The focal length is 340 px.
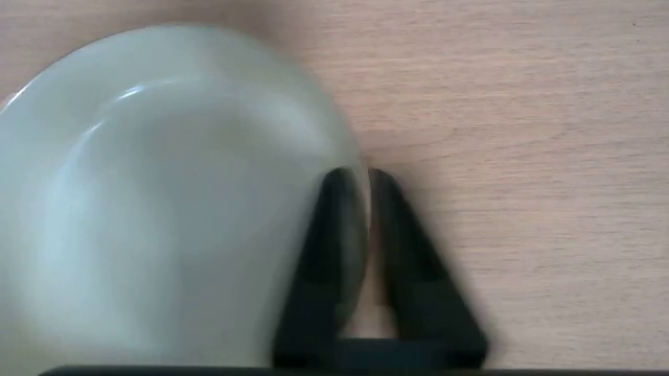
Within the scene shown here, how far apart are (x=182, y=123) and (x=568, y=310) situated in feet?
0.557

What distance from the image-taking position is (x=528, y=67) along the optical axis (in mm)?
159

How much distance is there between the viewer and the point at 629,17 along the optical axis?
6.37 inches

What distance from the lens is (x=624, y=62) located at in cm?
15.6

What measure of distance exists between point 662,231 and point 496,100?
83 millimetres

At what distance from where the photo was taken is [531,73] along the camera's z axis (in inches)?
6.21

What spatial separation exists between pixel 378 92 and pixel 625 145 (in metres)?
0.109

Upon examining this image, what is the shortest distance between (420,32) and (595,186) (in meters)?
0.104

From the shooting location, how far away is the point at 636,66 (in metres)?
0.155

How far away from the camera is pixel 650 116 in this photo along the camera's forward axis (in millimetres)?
148

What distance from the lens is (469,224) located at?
0.464 feet

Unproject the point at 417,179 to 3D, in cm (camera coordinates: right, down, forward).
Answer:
(3.7, -0.4, 14.8)

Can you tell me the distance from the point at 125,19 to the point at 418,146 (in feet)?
0.537

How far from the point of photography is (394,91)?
0.524ft

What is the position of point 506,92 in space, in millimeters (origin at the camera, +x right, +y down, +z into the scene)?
(80, -44, 156)

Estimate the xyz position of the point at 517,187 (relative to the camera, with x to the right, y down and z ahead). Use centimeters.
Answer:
(7.8, 0.0, 14.4)

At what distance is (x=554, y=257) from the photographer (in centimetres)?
13.6

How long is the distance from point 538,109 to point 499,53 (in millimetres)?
33
